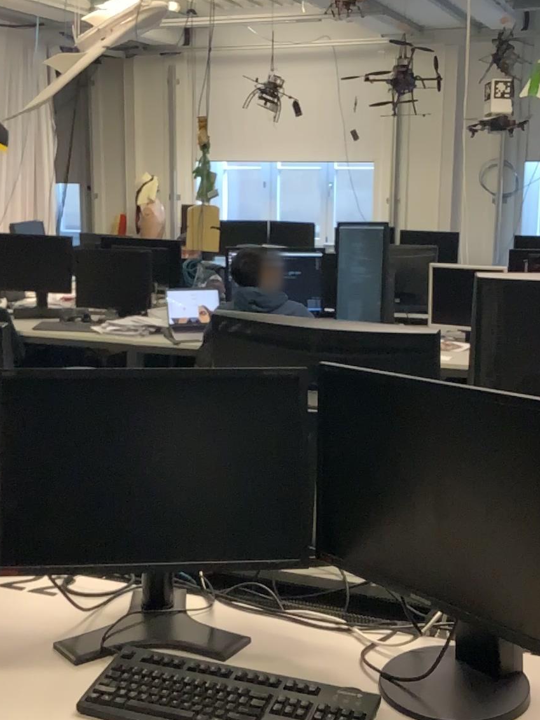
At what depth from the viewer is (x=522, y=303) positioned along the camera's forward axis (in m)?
2.14

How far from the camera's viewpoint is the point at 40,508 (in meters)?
1.79

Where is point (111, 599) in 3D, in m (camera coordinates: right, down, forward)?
(-0.32, 0.48, 2.04)

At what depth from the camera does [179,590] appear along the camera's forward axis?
210 cm

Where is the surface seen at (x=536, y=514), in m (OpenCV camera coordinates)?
(0.38, 0.22, 1.43)

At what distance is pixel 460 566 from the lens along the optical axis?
156 cm

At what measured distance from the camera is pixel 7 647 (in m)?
1.82

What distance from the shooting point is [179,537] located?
1.79 meters

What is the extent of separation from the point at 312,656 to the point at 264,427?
1.34ft

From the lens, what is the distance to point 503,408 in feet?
4.86

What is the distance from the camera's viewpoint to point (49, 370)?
6.01 feet

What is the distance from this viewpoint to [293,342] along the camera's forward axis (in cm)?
229

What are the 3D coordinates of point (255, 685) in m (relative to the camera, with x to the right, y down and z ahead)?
(-0.02, 0.52, 1.63)
